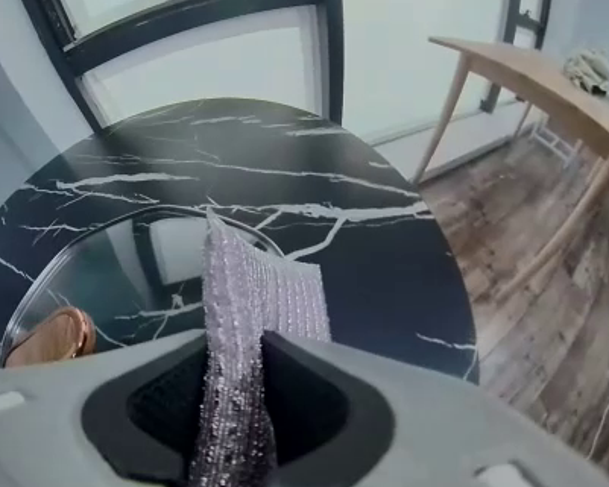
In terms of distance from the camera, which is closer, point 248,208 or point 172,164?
point 248,208

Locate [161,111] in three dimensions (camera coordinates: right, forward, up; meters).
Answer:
(-0.285, 0.360, 0.274)

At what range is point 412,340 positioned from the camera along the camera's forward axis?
148 mm

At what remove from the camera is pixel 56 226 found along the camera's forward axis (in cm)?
19.3

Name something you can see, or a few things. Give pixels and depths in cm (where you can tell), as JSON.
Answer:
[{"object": "lid", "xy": [122, 269], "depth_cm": 16.8}, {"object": "silvery mesh scrubber", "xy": [252, 313]}]

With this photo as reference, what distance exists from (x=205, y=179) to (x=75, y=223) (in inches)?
7.41

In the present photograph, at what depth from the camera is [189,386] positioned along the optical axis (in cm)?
7.2

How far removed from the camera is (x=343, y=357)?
3.18 inches

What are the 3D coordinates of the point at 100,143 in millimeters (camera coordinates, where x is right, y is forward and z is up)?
(-399, 310, 197)

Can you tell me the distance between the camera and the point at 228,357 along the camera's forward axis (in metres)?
0.084

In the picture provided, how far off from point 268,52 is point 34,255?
0.946 meters

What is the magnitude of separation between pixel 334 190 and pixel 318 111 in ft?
3.192

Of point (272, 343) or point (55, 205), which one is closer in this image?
point (272, 343)

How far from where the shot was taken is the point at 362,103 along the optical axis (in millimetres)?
1073

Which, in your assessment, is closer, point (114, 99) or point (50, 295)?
point (50, 295)

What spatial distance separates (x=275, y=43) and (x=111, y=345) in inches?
39.26

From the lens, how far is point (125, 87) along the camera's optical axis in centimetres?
50.5

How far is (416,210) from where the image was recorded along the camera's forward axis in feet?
0.678
